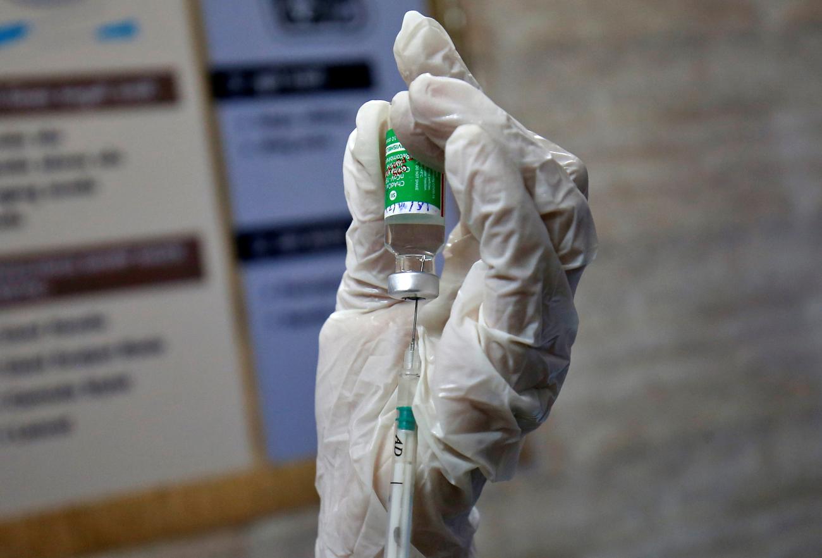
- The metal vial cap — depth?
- roughly 381 mm
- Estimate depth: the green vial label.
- roughly 379 mm
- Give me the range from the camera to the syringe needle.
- roughly 404 mm
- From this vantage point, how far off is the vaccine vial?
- roughly 386 mm
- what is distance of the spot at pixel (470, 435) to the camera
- roughly 384 mm
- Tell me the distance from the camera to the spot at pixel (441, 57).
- roughly 405 mm
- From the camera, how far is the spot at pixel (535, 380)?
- roughly 395 mm
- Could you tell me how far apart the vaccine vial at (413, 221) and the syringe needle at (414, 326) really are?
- roughly 42 mm
